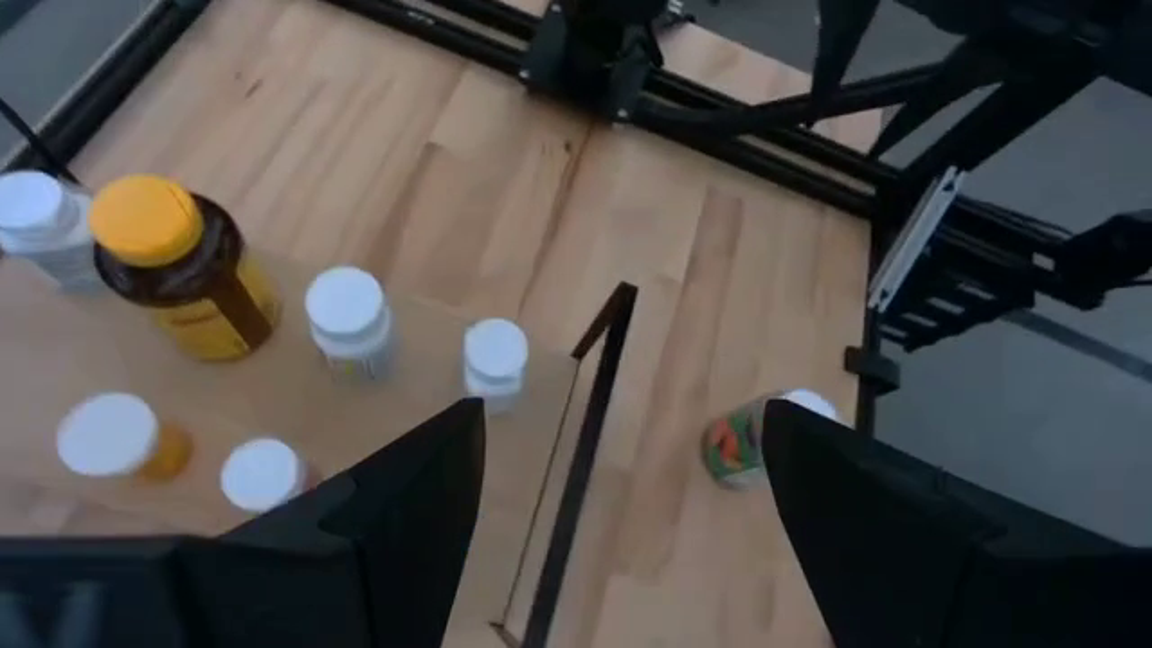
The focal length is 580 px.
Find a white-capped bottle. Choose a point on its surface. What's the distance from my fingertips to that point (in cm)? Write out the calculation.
Where the fingertips would meet: pixel (634, 431), depth: about 11.0 cm
White-capped bottle: pixel (494, 335), depth: about 36.6 cm
Ahead = object depth - fingertip depth = 36.6 - 11.0 = 25.6 cm
Right of the fingertips: about -6.4 cm
Down from the fingertips: about -1.5 cm
Total distance = sqrt(ahead^2 + right^2 + down^2) = sqrt(25.6^2 + (-6.4)^2 + (-1.5)^2) = 26.4 cm
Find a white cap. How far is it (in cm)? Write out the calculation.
Pixel: (110, 429)
Edges: (108, 393), (108, 476)
Size in pixels = 476 - 393 = 83 px
True size: about 4.5 cm
Distance = focal length * true size / size in pixels = 580 * 4.5 / 83 = 31.4 cm
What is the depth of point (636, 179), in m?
0.60
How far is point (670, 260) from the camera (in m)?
0.57
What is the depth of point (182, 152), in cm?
49.9
